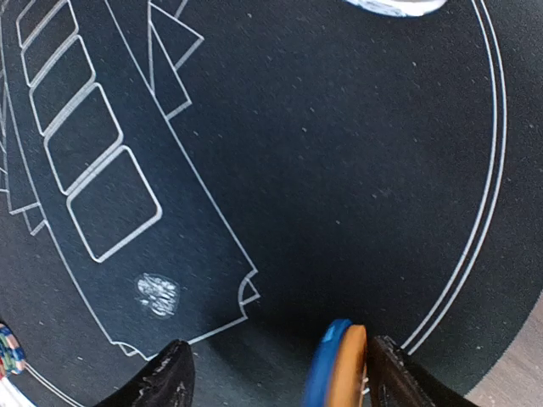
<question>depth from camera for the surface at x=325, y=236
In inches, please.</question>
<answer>The depth is 3.8 inches.</answer>
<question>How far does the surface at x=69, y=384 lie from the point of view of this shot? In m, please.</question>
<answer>About 0.124 metres from the camera.</answer>
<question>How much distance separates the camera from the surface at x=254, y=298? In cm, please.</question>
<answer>Approximately 10.1 centimetres.</answer>
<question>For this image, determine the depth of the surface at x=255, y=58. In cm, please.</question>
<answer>The depth is 9.4 centimetres.</answer>
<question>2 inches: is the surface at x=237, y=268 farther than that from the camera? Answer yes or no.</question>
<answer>Yes.</answer>
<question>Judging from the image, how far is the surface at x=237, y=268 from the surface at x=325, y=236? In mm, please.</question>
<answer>Around 33 millimetres.</answer>
